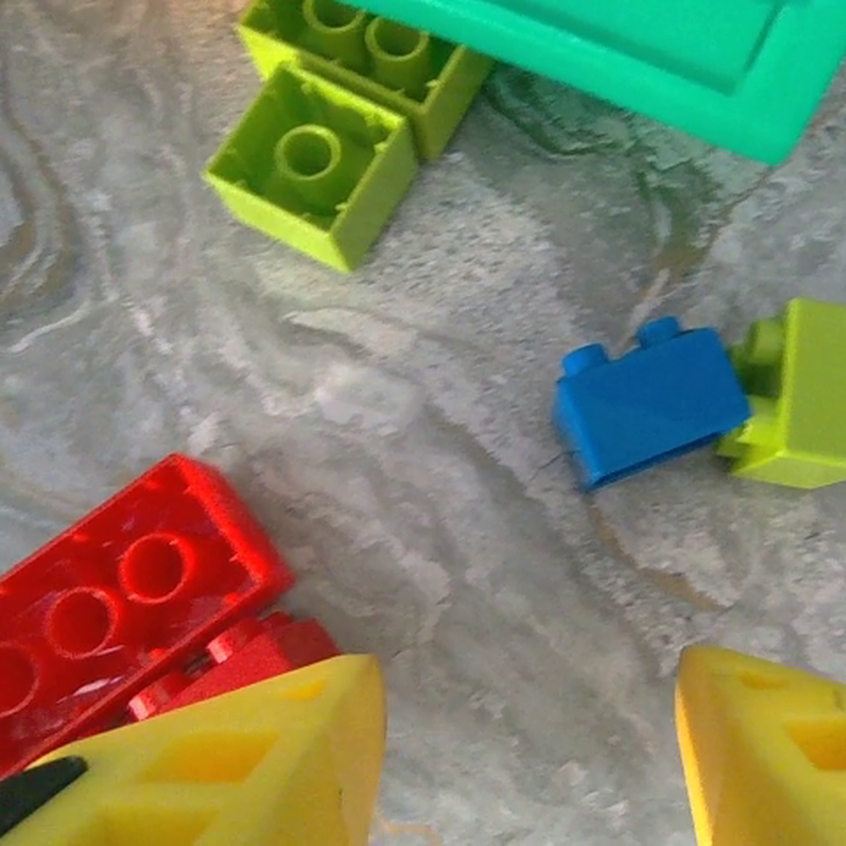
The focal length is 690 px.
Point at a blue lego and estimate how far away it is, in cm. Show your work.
Pixel: (630, 413)
Edge pixels: (628, 355), (670, 457)
Span in pixels = sqrt((670 - 628)^2 + (457 - 355)^2) = 110 px
True span ≈ 2.1 cm
Distance from the camera = focal length * true span / span in pixels = 690 * 2.1 / 110 = 13.2 cm
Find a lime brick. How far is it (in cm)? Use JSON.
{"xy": [316, 168], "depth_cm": 15.5}
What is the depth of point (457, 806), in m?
0.141
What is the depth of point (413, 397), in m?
0.158
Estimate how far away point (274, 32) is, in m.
0.153
